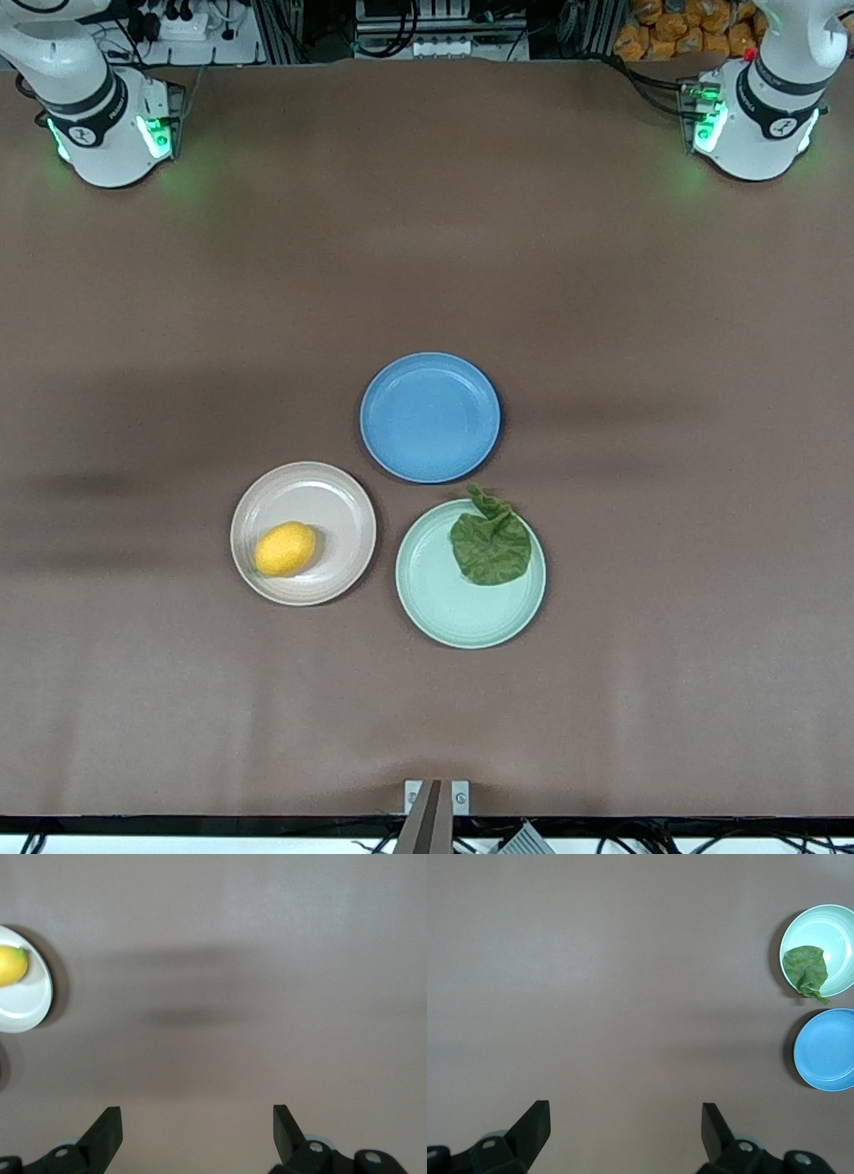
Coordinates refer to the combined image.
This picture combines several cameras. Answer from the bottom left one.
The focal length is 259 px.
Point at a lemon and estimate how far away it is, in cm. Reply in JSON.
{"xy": [11, 964], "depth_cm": 42.6}
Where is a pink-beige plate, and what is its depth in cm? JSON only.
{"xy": [30, 1002], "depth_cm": 49.2}
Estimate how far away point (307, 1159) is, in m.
0.10
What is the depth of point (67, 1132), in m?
0.59
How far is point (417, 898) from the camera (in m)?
0.38
